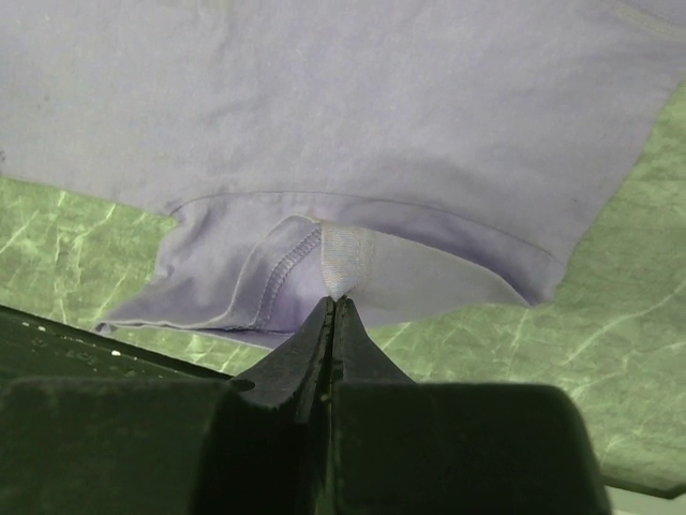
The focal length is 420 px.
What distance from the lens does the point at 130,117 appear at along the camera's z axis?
230 millimetres

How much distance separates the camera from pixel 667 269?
0.760ft

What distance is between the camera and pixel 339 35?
0.206 m

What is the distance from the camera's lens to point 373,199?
233 mm

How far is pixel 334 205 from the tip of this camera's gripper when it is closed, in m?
0.098

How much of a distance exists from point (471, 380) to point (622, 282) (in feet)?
0.341

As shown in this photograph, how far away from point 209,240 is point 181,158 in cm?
4.8

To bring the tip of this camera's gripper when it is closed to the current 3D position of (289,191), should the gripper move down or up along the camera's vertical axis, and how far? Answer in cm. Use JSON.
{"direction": "up", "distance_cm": 5.4}

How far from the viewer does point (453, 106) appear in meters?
0.214

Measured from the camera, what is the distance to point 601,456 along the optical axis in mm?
274

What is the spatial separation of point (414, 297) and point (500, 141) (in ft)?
0.303

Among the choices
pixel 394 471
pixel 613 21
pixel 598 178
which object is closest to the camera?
pixel 394 471

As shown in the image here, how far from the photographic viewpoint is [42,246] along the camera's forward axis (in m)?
0.261

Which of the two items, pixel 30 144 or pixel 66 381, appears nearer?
pixel 66 381

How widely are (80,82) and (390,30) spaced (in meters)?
0.168

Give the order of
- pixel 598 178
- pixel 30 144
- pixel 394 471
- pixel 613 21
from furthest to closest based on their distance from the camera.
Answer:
1. pixel 30 144
2. pixel 598 178
3. pixel 613 21
4. pixel 394 471

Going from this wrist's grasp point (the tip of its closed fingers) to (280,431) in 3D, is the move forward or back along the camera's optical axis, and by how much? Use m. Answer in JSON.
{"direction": "back", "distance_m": 0.102}

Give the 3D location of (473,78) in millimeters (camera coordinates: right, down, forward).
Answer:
(61, -88, 209)

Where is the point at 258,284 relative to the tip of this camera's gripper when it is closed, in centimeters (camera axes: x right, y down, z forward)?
(-4.6, -0.2, 8.3)

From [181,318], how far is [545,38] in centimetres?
24.3

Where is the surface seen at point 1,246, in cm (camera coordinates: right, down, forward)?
(-22.1, -0.6, 26.4)

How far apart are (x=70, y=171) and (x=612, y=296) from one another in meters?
0.321

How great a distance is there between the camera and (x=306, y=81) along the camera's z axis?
214 millimetres

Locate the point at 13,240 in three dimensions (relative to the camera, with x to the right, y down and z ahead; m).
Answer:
(-0.212, -0.009, 0.262)

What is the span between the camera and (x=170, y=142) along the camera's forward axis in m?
0.233

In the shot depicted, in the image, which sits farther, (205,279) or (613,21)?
(205,279)

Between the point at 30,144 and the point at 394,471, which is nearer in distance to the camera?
the point at 394,471
